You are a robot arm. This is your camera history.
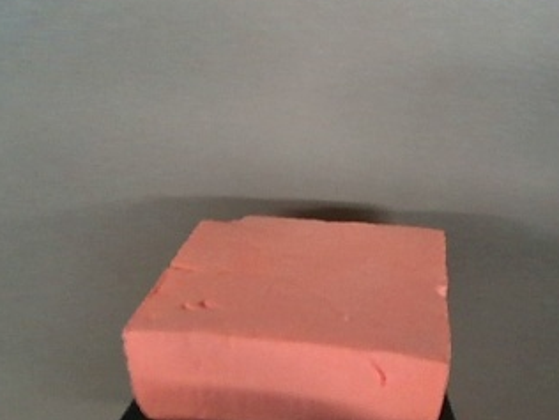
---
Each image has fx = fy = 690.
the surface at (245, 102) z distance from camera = 19.9 centimeters
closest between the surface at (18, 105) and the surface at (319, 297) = the surface at (319, 297)
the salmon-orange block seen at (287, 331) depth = 13.0 centimeters
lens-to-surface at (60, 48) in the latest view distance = 19.9 centimeters
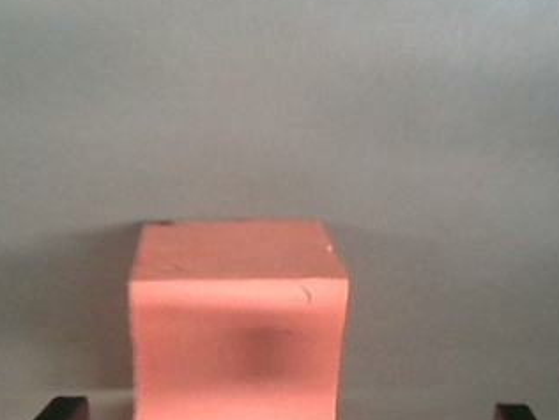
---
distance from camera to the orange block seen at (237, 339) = 19.9 centimeters
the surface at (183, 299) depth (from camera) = 19.5 centimeters
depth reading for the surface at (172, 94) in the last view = 23.6 centimeters
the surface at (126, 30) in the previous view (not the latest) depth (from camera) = 19.6 centimeters
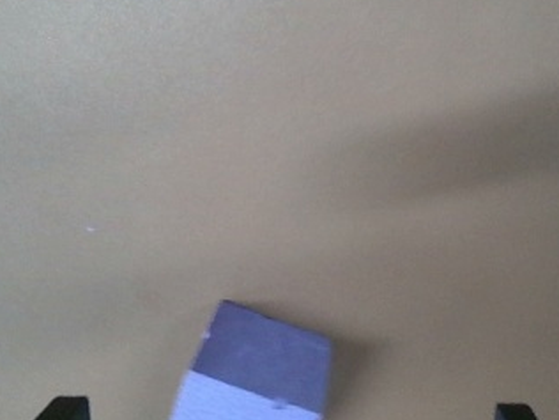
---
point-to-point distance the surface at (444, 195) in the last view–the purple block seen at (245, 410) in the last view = 12.7 centimeters
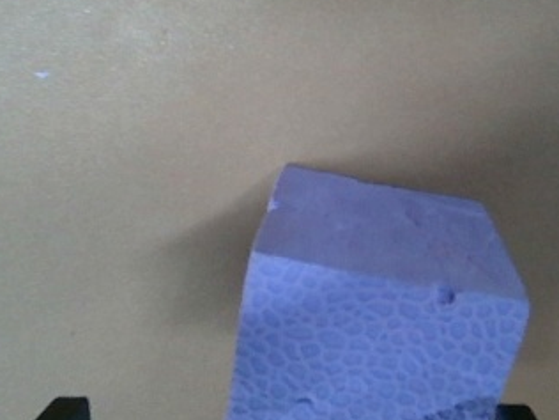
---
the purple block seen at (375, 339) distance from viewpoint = 14.0 centimeters
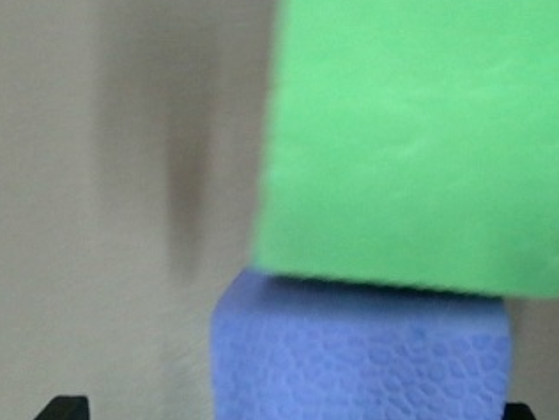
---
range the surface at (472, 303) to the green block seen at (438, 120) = 3.8 centimeters
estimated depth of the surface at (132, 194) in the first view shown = 20.9 centimeters
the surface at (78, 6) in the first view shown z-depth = 19.5 centimeters
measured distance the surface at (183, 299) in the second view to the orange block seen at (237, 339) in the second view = 1.9 centimeters
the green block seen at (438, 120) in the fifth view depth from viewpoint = 12.0 centimeters
